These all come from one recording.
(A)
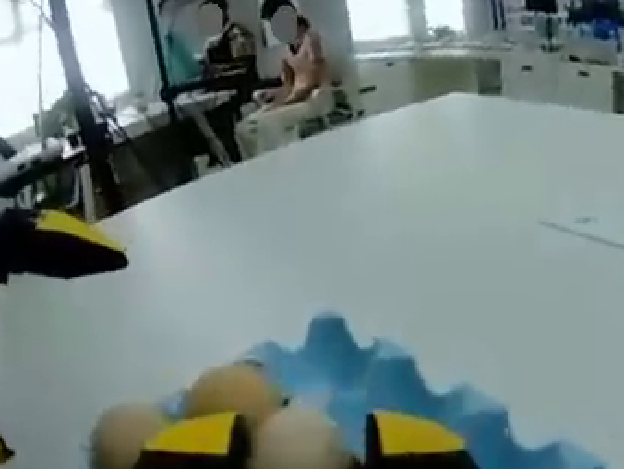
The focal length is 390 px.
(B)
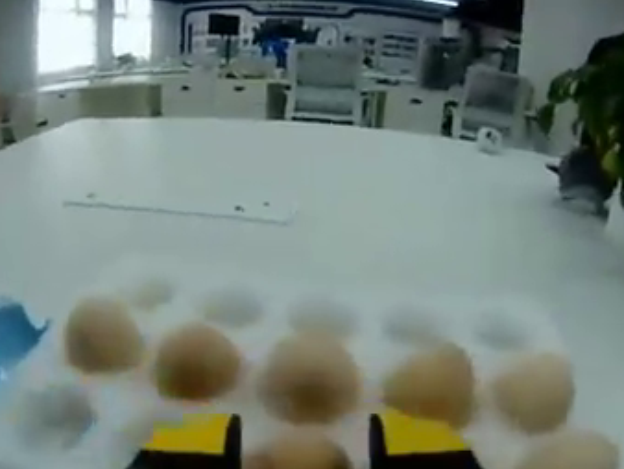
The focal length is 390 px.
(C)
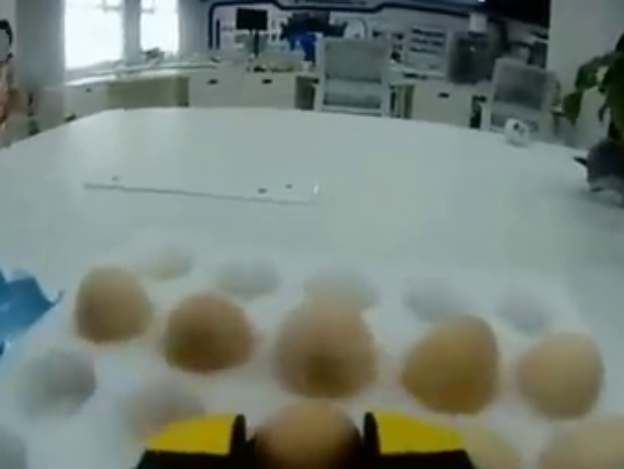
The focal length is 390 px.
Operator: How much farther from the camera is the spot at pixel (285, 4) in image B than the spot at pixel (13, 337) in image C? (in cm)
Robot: 579.9
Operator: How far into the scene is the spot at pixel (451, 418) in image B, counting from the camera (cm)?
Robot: 14.0
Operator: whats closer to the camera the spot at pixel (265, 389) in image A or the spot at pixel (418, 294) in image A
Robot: spot at pixel (265, 389) in image A
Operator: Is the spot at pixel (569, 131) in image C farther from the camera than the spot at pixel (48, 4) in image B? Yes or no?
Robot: no
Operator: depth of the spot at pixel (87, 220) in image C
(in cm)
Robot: 34.1
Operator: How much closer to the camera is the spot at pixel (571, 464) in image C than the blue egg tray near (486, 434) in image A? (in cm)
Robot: 3.4
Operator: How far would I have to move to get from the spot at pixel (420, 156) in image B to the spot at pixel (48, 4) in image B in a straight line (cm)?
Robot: 570.7
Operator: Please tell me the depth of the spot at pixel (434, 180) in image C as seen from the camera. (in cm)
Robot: 49.1
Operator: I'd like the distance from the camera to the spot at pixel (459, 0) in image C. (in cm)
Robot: 535.4
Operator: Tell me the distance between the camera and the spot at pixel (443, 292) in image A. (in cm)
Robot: 24.8
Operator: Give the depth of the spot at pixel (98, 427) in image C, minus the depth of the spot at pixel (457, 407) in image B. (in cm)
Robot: -2.7
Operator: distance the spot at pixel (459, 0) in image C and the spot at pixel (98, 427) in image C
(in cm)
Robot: 708.7
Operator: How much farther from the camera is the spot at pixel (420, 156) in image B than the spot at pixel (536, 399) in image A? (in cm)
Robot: 56.6
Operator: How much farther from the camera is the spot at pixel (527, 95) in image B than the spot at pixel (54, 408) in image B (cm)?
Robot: 215.4
